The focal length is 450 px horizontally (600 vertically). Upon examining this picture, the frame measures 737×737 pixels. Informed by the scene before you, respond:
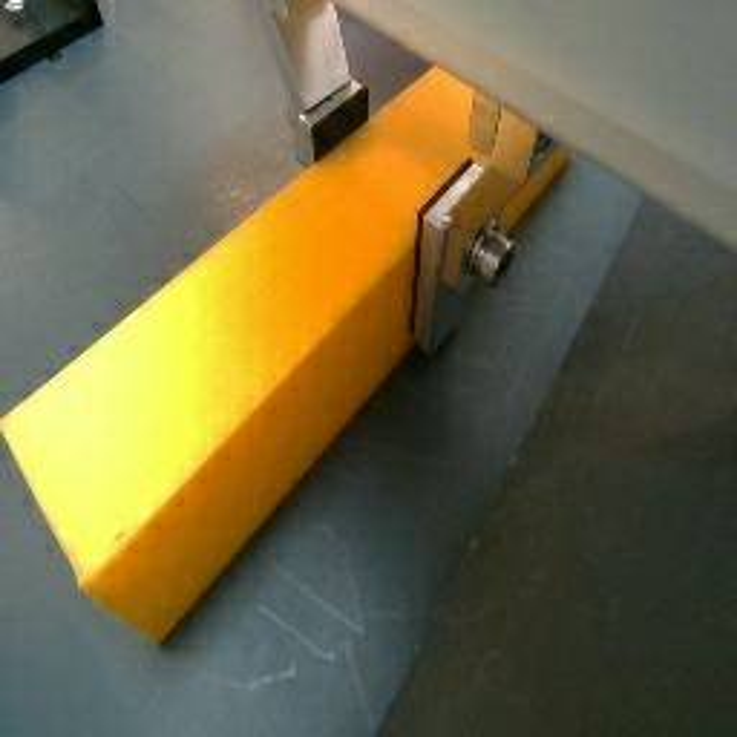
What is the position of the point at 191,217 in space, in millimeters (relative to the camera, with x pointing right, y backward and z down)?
(-66, -174, -44)

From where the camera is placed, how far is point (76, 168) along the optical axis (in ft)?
0.620

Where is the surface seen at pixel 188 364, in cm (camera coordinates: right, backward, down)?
(-3.7, -9.7, -0.1)

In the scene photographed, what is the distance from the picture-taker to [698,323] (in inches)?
4.11

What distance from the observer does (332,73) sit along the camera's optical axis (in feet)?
0.425

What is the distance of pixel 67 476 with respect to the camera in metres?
0.086

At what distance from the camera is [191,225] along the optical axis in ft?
0.565

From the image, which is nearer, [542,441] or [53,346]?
[542,441]

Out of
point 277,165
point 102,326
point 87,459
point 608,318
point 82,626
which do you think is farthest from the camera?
point 277,165

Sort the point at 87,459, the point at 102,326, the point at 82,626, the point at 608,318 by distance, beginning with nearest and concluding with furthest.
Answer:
the point at 87,459 < the point at 82,626 < the point at 608,318 < the point at 102,326

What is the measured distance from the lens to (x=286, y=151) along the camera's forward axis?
7.56 inches

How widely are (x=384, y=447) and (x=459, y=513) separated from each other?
25mm

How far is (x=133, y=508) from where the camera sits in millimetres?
83

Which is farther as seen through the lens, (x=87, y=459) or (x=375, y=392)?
(x=375, y=392)

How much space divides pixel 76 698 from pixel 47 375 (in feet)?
0.250

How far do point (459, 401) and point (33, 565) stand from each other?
0.121 metres

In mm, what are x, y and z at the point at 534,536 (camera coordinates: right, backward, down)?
(38, -97, 28)

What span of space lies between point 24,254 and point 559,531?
19.2 cm

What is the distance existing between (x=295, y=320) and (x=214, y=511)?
36mm

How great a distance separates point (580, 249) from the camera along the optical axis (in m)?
0.164

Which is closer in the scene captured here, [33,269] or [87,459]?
[87,459]

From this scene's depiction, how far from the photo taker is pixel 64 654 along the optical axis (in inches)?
4.20

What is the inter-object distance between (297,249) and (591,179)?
0.135 m
